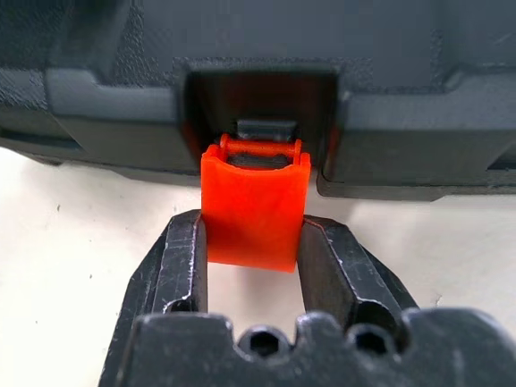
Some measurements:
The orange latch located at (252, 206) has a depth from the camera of 9.1 cm.
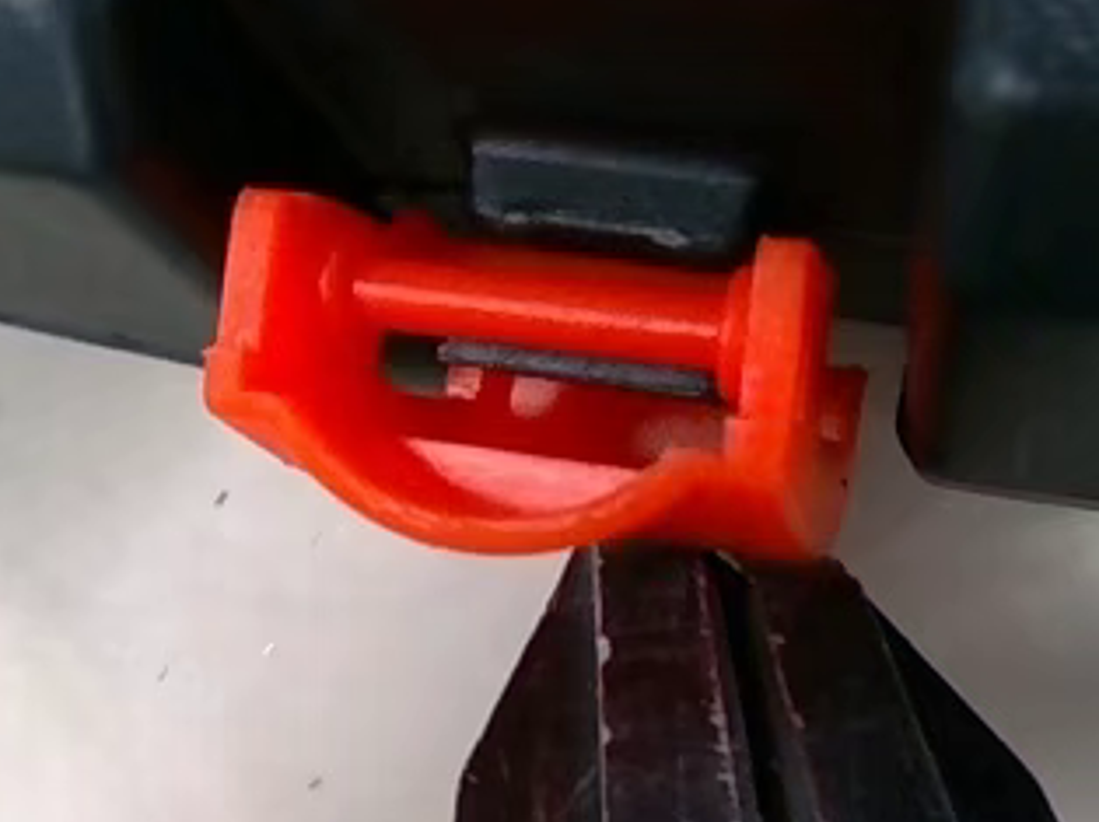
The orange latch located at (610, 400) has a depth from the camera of 7.5 cm.
